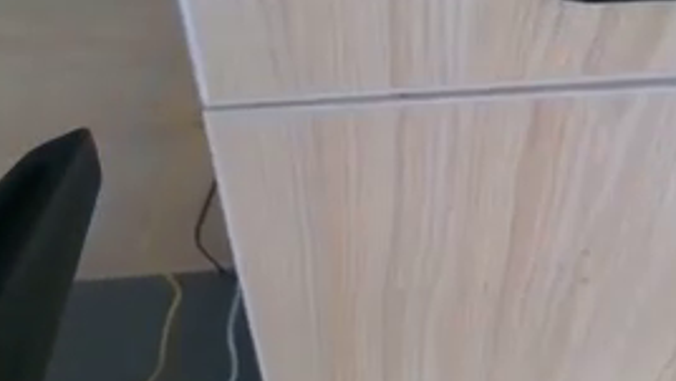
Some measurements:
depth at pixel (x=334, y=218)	52.1 cm
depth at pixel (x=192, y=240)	128.4 cm
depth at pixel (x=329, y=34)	39.4 cm
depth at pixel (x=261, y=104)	43.1 cm
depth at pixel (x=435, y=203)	51.6 cm
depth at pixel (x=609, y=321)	65.3 cm
